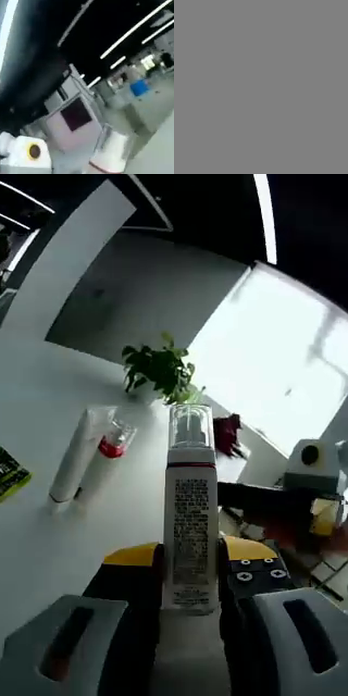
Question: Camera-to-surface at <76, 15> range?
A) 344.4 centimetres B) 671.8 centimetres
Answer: A

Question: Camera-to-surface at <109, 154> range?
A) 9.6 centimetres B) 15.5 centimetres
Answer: B

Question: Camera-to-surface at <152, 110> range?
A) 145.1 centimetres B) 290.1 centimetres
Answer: B

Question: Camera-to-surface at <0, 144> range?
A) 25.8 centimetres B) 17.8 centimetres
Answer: A

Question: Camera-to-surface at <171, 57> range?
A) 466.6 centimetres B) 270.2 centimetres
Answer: A

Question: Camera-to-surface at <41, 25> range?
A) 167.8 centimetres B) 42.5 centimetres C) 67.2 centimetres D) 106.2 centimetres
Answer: C

